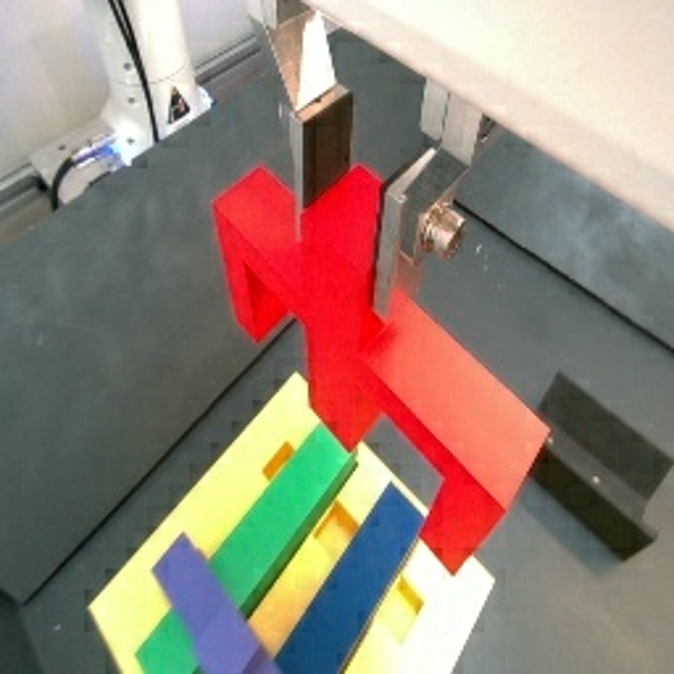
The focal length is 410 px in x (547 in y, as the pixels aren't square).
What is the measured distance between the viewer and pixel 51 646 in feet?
1.16

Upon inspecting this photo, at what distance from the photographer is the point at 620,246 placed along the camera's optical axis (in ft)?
1.71

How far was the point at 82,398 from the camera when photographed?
15.33 inches

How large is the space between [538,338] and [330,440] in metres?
0.31

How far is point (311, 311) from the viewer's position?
6.99 inches

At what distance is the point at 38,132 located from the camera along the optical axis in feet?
2.17

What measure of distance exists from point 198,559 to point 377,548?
0.433 feet

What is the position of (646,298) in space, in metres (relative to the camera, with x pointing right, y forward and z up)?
(0.396, 0.510, 0.039)

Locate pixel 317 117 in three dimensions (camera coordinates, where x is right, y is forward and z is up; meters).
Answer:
(-0.004, 0.136, 0.055)

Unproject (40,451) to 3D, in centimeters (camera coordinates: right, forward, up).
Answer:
(-25.9, 36.7, -7.5)

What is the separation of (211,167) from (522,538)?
1.425 feet

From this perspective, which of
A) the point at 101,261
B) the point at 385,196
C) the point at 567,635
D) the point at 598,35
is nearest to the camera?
the point at 598,35

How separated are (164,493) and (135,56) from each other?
0.37m

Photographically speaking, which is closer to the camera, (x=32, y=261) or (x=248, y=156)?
(x=32, y=261)

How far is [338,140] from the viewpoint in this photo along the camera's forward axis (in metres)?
0.15

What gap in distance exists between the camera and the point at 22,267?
360mm

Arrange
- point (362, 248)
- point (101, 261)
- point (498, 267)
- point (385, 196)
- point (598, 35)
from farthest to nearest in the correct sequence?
point (498, 267), point (101, 261), point (362, 248), point (385, 196), point (598, 35)

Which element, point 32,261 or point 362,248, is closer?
point 362,248

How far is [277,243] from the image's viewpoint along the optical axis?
19.1 centimetres

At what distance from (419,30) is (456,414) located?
105mm

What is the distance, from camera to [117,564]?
1.262ft

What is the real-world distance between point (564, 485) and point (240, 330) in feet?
1.18
